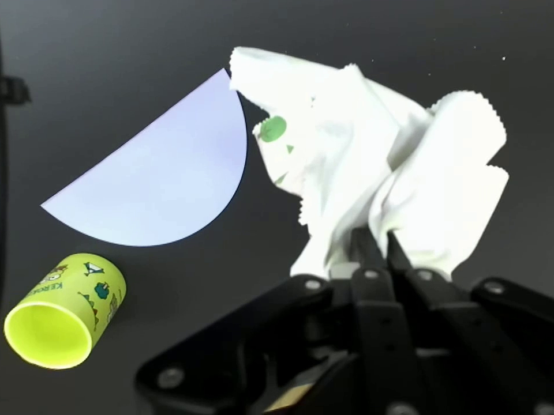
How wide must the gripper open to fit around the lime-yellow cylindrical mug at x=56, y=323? My estimate is 0.086 metres.
